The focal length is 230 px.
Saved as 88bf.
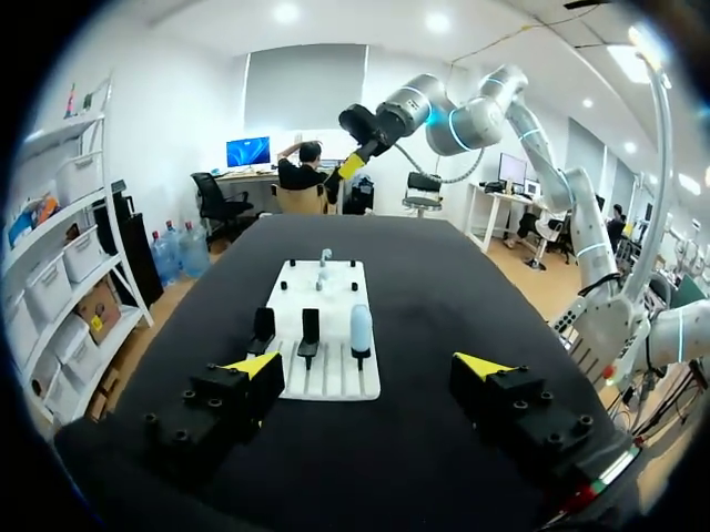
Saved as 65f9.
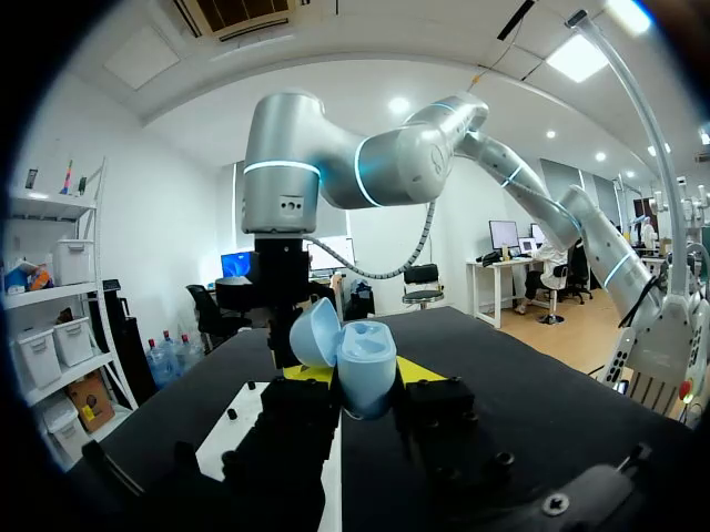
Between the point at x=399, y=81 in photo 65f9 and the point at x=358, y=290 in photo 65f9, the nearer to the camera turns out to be the point at x=399, y=81 in photo 65f9.
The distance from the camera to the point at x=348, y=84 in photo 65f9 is 5.3 feet.
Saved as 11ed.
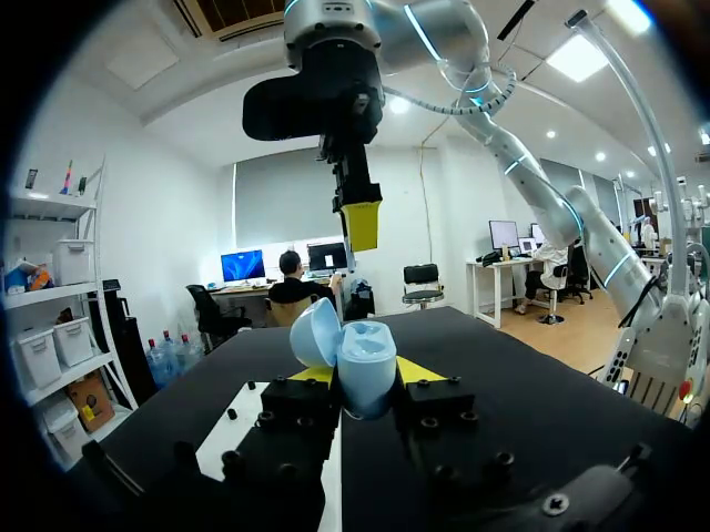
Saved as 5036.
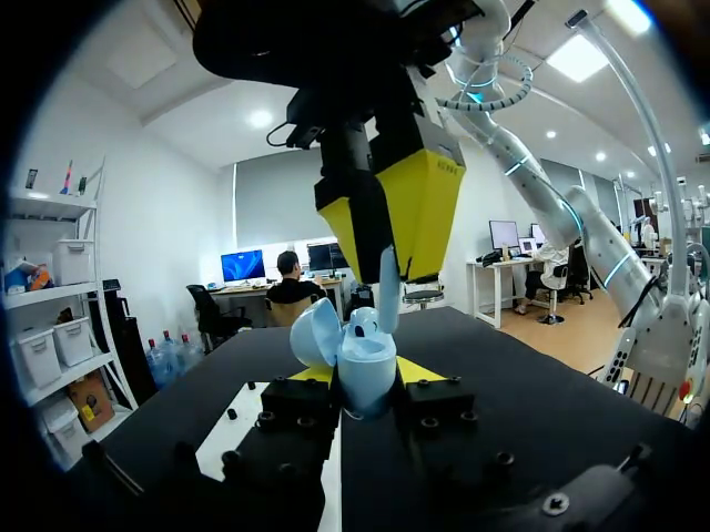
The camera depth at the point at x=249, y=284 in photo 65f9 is 0.8 feet.
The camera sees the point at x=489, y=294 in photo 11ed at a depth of 8.5 feet.
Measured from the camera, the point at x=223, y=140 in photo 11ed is 6.7 feet away.
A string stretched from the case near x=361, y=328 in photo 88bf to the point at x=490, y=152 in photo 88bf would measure 9.8 feet.
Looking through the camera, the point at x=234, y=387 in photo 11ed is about 1.0 feet away.
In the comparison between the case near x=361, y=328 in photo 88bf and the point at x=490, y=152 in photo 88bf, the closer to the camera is the case near x=361, y=328 in photo 88bf.
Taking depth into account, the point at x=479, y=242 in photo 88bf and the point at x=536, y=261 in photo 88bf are 2.4 feet apart.
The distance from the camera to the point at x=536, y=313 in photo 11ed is 7.5 feet.
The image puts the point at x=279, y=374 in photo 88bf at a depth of 0.3 feet.
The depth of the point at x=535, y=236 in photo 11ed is 8.5 feet.
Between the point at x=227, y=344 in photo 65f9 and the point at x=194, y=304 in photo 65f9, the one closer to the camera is the point at x=227, y=344 in photo 65f9.
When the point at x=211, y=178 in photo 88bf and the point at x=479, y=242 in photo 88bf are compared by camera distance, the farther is the point at x=479, y=242 in photo 88bf.
